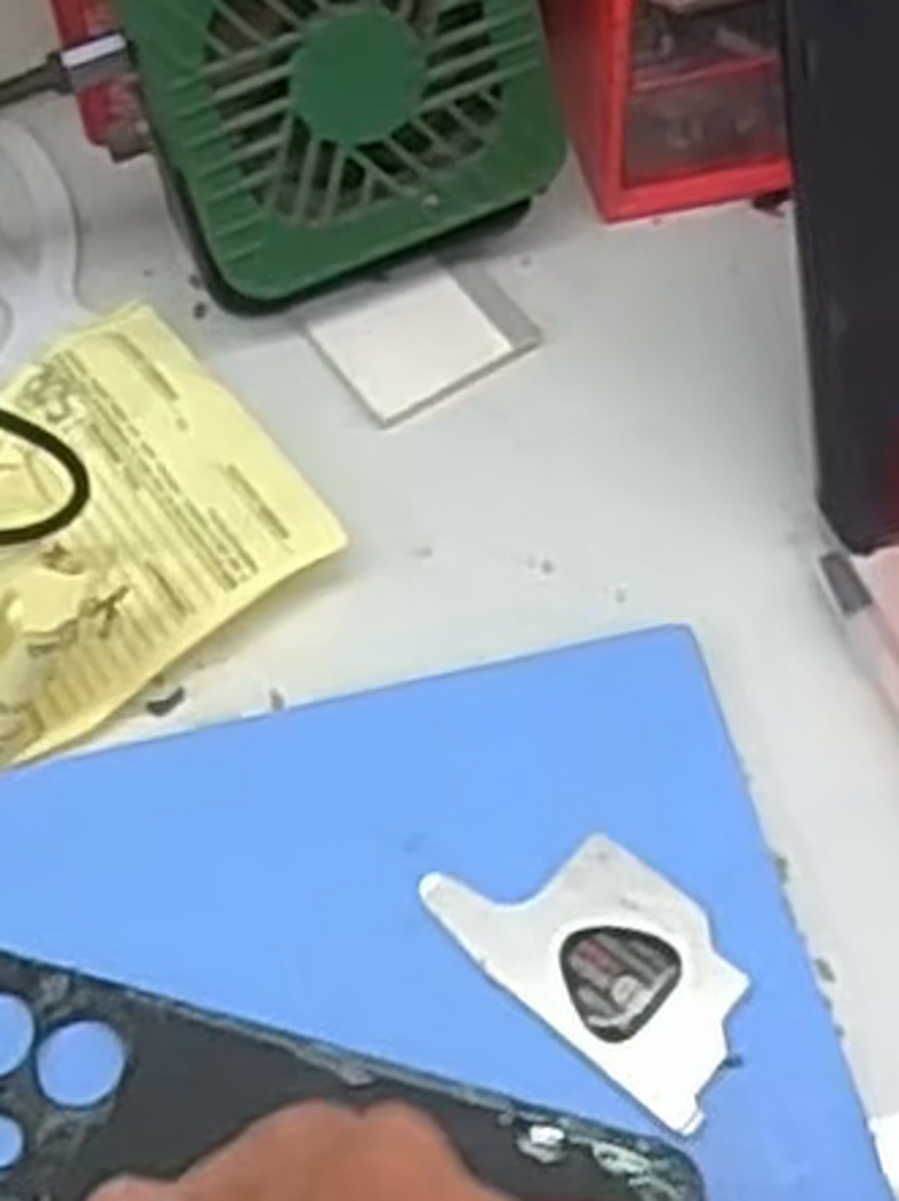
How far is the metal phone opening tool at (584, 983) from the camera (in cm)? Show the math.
Edge pixels: (421, 878), (703, 1118)
Actual span parallel to the image plane ~ 7.7 cm
Span in pixels = sqrt((703 - 421)**2 + (1118 - 878)**2) = 370 px
Focal length ~ 1860 px
Depth = focal length * actual span / span in pixels = 1860 * 7.7 / 370 = 38.7 cm
